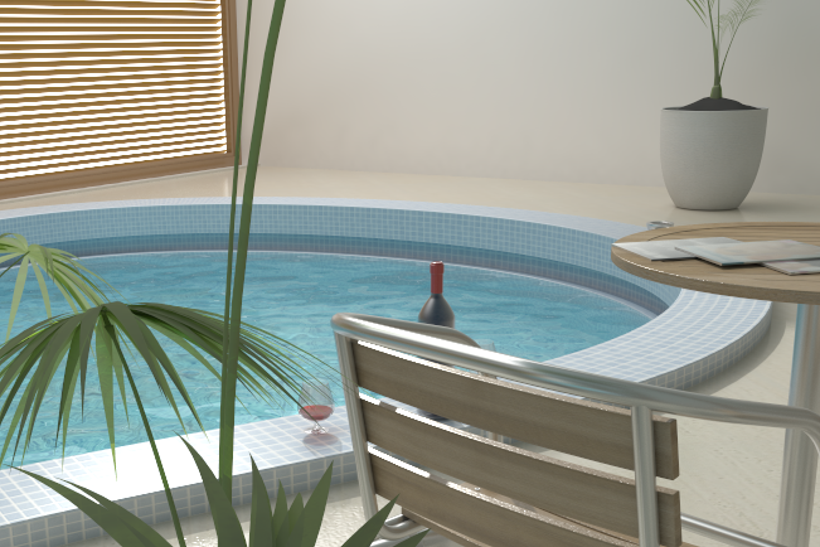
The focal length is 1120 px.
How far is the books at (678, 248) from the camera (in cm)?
198.9
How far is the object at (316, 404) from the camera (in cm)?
302.9
